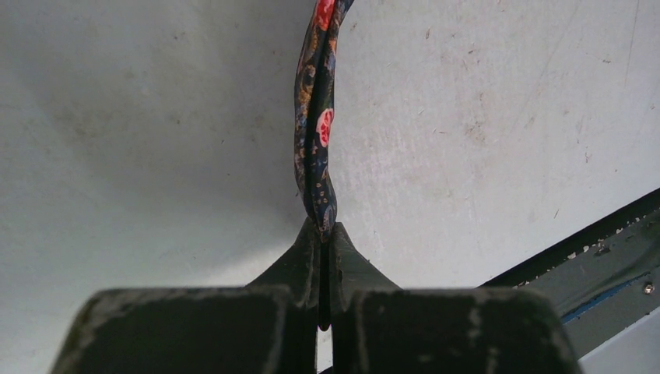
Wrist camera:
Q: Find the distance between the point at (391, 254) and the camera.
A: 182mm
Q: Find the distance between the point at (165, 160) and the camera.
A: 127mm
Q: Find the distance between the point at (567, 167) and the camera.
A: 209mm
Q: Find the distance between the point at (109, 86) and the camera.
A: 113mm
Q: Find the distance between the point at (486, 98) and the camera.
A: 169mm
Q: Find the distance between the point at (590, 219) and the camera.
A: 236mm
